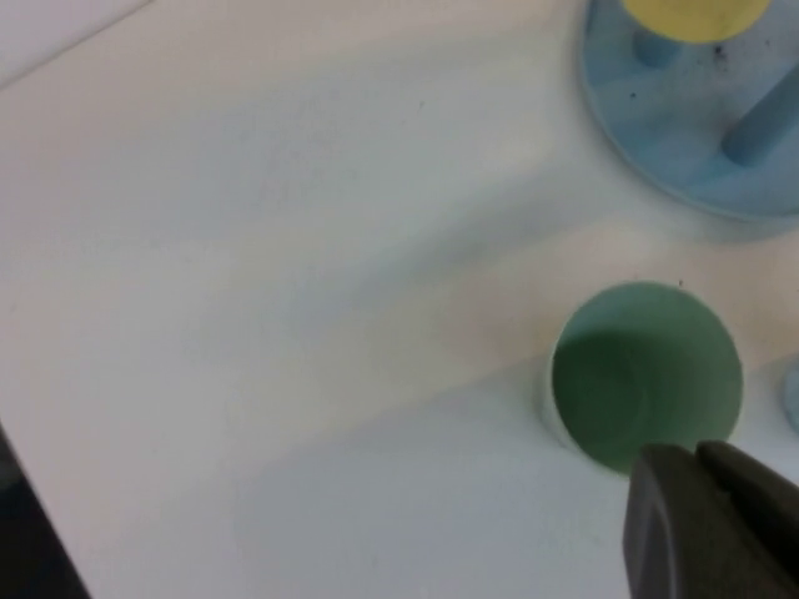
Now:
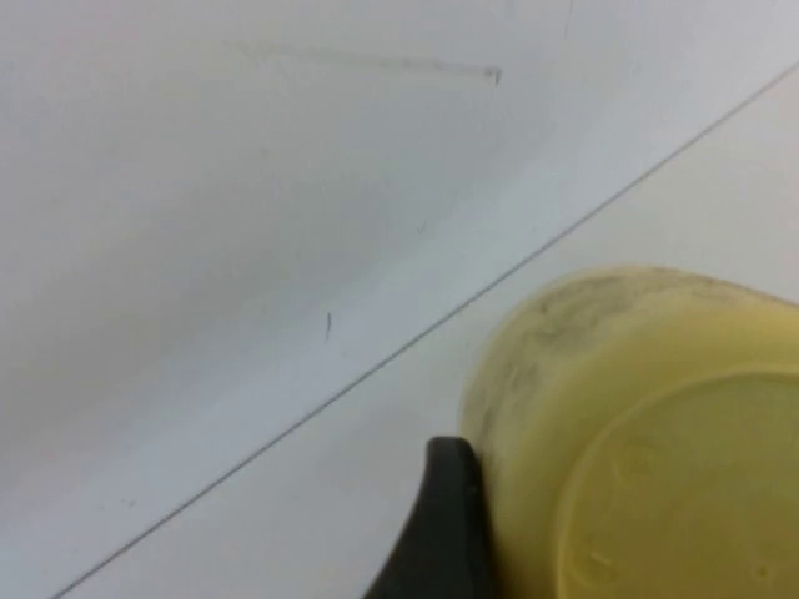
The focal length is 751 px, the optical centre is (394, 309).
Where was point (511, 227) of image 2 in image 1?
out of view
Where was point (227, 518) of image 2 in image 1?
[306, 20]
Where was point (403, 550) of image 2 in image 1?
on the gripper
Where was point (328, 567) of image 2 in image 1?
[412, 68]
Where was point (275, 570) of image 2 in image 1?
[357, 70]
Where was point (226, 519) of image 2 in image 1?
[304, 21]
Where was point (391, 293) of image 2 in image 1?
out of view
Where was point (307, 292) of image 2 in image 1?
out of view
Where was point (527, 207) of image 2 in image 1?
out of view
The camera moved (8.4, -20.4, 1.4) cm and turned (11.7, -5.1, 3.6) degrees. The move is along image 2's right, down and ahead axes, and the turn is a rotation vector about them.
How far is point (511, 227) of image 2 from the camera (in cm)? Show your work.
Match in image 1: out of view, so can't triangulate
Depth by eye ≈ 51.3 cm
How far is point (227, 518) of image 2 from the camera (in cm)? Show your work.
Match in image 1: (306, 20)
Lens distortion: small
With the camera's turn undone = (306, 20) rotated by (-11.7, 5.1, -3.6) degrees = (364, 190)
Shift in y = 190 - 518 = -328 px
Pixels from centre = 190 - 309 = -119 px
Depth = (focal length × move down - pixels from centre × move ahead) / shift = (751 × (-20.4) - (-119) × 1.4) / (-328) = (-15320.4 - (-166.6)) / (-328) = -15153.8 / (-328) = 46.2 cm
